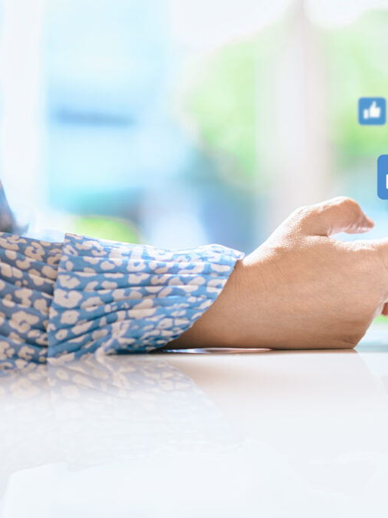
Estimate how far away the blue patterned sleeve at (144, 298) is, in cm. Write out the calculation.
Opposite edges: (53, 291), (221, 291)
Actual size ~ 10.4 cm
Size in pixels = 221 - 53 = 168 px
Focal length ~ 1840 px
Depth = focal length * actual size / size in pixels = 1840 * 10.4 / 168 = 113.9 cm
